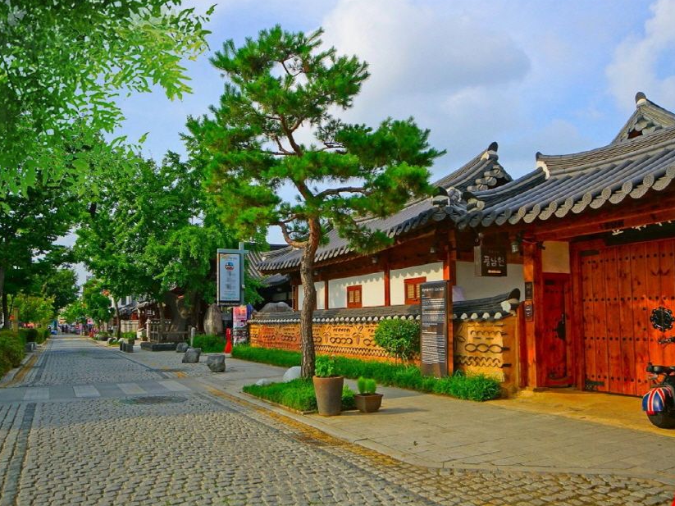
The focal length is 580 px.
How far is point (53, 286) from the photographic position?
221 ft

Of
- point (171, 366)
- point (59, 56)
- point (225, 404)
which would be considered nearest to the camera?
point (59, 56)

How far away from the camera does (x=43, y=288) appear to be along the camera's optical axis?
61.8 m

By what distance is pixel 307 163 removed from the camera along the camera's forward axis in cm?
975

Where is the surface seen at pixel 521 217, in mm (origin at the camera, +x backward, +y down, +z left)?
(-9433, -568, -2957)

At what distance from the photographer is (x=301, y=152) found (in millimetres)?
11259

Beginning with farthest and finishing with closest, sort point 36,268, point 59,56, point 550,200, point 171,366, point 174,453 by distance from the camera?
point 36,268
point 171,366
point 550,200
point 174,453
point 59,56

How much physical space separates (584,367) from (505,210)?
343 cm

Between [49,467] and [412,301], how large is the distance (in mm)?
10314

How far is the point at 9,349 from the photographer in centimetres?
1884

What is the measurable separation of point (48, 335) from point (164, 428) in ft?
262

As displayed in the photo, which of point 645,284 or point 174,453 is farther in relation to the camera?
point 645,284

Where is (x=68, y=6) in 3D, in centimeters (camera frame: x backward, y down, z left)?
(-429, -181, 198)

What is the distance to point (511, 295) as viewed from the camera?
10445 millimetres

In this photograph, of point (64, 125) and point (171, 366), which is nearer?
point (64, 125)

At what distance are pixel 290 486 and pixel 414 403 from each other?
5265mm

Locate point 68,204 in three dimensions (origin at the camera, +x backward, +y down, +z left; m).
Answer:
(-22.66, -1.89, 10.50)

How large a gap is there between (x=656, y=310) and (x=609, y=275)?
1179 millimetres

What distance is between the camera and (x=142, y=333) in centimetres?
4715

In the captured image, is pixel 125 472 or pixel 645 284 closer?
pixel 125 472

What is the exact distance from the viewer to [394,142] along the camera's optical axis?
416 inches

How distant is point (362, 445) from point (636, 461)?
3.05 metres

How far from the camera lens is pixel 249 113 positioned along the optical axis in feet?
35.1
